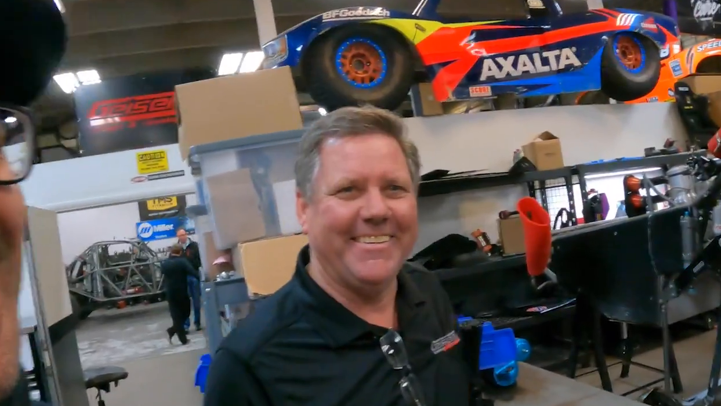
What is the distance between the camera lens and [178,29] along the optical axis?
935 cm

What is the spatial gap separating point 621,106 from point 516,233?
274 centimetres

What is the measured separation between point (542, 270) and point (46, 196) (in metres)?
4.92

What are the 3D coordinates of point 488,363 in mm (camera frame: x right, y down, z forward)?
(538, 697, 2369)

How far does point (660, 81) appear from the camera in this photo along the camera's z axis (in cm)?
658

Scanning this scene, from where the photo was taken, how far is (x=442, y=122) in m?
5.10

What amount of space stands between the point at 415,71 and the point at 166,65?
7254mm

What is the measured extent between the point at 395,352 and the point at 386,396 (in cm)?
10

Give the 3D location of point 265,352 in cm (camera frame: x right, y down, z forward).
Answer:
(-20, 31, 109)

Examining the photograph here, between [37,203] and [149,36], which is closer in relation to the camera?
[37,203]

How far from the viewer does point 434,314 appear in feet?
4.50

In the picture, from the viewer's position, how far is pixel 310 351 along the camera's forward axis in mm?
1119

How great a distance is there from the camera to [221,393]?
1.04 m

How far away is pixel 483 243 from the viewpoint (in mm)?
4278

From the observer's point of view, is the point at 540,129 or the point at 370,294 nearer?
the point at 370,294

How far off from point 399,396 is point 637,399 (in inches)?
107

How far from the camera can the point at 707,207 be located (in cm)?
283

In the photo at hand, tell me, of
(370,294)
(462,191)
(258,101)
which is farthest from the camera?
(462,191)

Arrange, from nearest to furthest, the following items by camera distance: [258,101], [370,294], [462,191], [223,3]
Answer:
[370,294]
[258,101]
[462,191]
[223,3]

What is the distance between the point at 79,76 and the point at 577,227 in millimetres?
8845

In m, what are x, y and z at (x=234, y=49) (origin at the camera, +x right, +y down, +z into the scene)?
(-2.40, -2.86, 10.03)

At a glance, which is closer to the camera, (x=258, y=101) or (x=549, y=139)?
(x=258, y=101)

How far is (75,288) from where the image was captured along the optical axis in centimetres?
910
